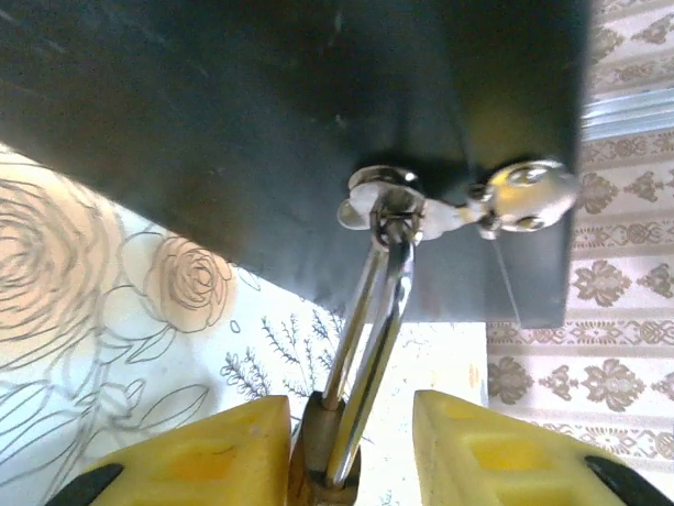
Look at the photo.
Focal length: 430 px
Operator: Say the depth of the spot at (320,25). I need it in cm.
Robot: 4.3 cm.
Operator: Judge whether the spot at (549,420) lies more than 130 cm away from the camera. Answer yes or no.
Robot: No.
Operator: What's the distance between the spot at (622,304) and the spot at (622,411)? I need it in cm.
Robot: 14.5 cm.
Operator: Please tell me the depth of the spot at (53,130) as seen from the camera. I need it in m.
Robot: 0.066 m.
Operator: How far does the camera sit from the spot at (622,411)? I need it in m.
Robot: 0.552 m.
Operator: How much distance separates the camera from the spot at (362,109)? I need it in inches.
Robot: 2.1 in.
